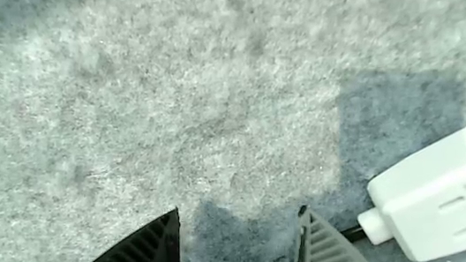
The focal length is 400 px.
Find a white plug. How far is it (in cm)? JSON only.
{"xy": [438, 205], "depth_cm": 11.7}
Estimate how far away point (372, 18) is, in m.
0.12
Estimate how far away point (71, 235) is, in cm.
14.6
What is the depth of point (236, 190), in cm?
13.8
